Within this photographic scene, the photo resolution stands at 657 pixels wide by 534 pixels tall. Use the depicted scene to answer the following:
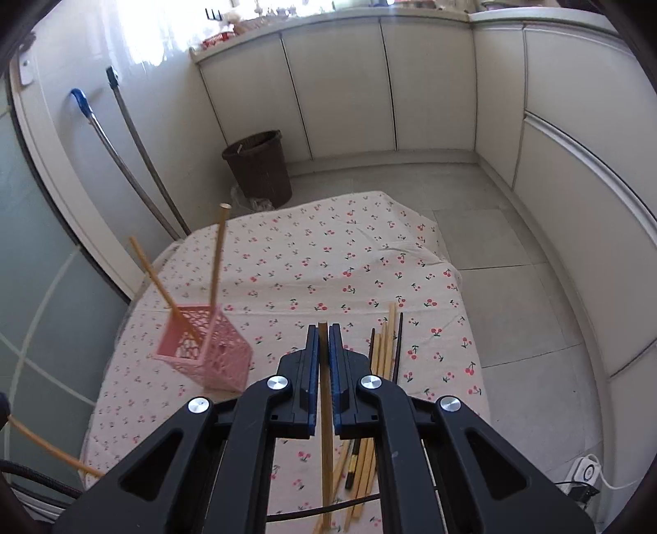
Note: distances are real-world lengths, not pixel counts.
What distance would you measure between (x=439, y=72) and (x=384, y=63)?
0.238 meters

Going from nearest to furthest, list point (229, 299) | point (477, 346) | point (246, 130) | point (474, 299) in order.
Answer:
point (229, 299), point (477, 346), point (474, 299), point (246, 130)

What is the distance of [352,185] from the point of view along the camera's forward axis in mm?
1076

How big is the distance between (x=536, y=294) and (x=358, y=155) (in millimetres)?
950

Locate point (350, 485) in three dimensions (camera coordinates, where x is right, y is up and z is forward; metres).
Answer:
(0.026, -0.217, 0.188)

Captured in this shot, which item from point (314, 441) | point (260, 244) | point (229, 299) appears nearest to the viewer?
point (314, 441)

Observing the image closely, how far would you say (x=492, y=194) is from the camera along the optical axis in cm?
86.8

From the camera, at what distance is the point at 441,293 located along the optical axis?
32.7 cm

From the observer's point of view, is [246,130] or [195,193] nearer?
[195,193]

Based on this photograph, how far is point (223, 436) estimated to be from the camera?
63mm

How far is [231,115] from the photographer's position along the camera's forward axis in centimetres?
96.5

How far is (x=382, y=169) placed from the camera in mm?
1133

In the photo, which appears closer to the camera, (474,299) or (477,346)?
(477,346)

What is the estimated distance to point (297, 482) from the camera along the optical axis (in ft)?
0.652

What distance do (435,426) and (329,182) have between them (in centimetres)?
115.9

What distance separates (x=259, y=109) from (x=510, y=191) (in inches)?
44.28

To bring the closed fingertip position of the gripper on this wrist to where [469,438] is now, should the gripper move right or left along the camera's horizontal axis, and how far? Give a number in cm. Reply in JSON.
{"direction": "right", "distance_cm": 4.1}

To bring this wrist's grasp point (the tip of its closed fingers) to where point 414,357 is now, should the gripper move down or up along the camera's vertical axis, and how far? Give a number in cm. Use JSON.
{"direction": "down", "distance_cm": 6.5}

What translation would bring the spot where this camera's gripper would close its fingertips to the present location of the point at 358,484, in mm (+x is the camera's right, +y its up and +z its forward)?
(34, -180, 58)

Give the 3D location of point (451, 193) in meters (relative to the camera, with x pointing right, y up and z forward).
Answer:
(0.524, 0.320, 0.913)

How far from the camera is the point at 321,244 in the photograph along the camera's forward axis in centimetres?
43.0

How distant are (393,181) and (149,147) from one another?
3.215 ft

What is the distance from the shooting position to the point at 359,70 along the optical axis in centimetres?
78.7

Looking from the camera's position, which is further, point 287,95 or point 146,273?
point 287,95

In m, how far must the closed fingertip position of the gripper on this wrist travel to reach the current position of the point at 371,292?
0.232

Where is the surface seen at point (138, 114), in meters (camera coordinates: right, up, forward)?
(-0.594, 0.503, 0.526)

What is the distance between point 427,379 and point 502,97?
98.6cm
